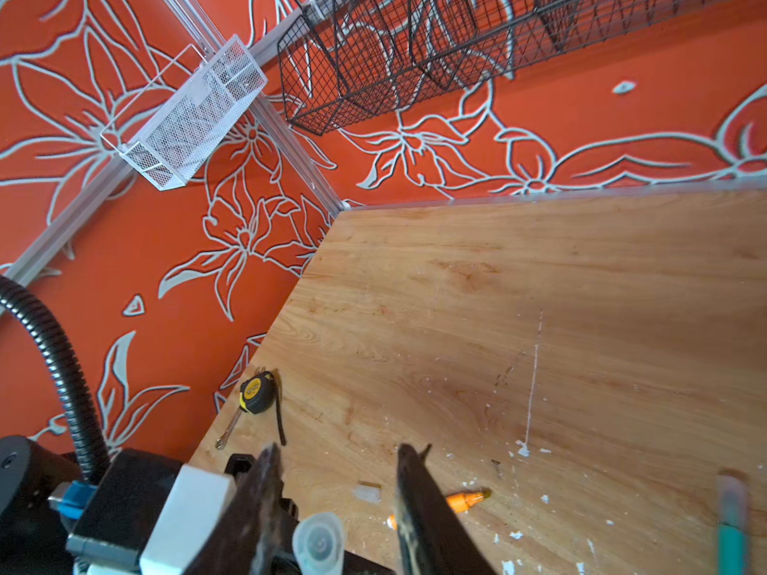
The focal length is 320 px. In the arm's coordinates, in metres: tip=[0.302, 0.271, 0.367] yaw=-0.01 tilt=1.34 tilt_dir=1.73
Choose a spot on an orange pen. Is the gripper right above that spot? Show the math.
Orange pen: at (463, 499)
Going straight down, the gripper lands: below the picture
Gap right in the picture ≈ -0.061 m
Gap up in the picture ≈ 0.069 m
Picture right, in the arm's axes = (cos(yaw), sin(yaw)) = (cos(-0.01), sin(-0.01)) = (1.000, -0.010)
Picture up, in the arm's axes = (-sin(yaw), cos(yaw)) = (0.010, 1.000)
Move = gap right × picture right + gap up × picture up = -0.061 × (1.000, -0.010) + 0.069 × (0.010, 1.000) = (-0.060, 0.070) m
Goal = tip + move = (0.302, 0.271) + (-0.060, 0.070) = (0.242, 0.341) m
Distance to move = √((-0.060)² + 0.070²) = 0.092 m
Lined up (within 0.02 m)? 0.092 ≥ 0.02, so no
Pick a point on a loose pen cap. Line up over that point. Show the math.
Loose pen cap: at (367, 492)
Going straight down, the gripper lands: below the picture
Gap right in the picture ≈ -0.188 m
Gap up in the picture ≈ 0.098 m
Picture right, in the arm's axes = (cos(yaw), sin(yaw)) = (cos(-0.01), sin(-0.01)) = (1.000, -0.010)
Picture up, in the arm's axes = (-sin(yaw), cos(yaw)) = (0.010, 1.000)
Move = gap right × picture right + gap up × picture up = -0.188 × (1.000, -0.010) + 0.098 × (0.010, 1.000) = (-0.187, 0.100) m
Goal = tip + move = (0.302, 0.271) + (-0.187, 0.100) = (0.115, 0.371) m
Distance to move = √((-0.187)² + 0.100²) = 0.212 m
Lined up to begin with (within 0.02 m)? 0.212 ≥ 0.02, so no
